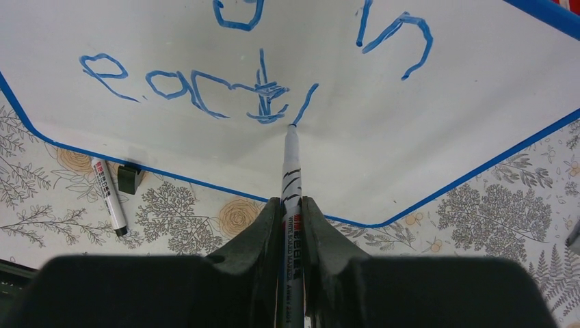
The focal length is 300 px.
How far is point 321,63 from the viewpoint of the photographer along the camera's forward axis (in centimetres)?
14.0

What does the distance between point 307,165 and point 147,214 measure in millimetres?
158

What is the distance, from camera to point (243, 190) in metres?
0.25

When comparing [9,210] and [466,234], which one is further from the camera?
[466,234]

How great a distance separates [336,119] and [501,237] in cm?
29.8

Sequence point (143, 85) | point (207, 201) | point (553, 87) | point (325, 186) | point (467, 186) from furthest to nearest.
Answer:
point (467, 186) > point (207, 201) > point (325, 186) > point (143, 85) > point (553, 87)

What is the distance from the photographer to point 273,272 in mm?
90

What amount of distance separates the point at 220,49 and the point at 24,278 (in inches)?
10.88

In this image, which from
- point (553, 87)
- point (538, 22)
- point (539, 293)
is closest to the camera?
point (539, 293)

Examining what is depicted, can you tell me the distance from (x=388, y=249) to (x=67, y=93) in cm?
30.7

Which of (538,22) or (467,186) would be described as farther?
(467,186)

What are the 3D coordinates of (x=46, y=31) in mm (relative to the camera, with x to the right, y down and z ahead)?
(-119, -66, 141)

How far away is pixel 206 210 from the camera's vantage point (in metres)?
0.28

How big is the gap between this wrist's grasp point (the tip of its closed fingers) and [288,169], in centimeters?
1.8

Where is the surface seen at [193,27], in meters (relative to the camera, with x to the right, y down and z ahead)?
(-0.044, -0.063, 0.132)

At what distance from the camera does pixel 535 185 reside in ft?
1.11

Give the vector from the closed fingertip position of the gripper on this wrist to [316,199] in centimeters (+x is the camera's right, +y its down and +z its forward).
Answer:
(2.1, 1.0, 10.5)

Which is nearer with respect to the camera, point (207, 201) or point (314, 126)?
point (314, 126)

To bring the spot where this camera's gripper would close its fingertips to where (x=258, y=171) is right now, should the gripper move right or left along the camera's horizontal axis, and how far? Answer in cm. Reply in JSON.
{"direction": "left", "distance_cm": 2.5}

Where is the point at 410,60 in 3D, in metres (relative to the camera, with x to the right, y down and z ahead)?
(0.053, -0.048, 0.133)

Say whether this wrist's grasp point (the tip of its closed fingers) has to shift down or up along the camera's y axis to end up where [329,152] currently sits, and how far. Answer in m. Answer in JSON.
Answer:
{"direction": "up", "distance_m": 0.028}

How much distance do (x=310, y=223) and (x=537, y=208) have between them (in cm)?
37.0

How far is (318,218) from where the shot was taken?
113 mm

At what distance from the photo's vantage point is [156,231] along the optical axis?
26.9cm

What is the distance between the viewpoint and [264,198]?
0.862 ft

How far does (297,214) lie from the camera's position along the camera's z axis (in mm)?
131

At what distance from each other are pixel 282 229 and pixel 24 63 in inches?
6.61
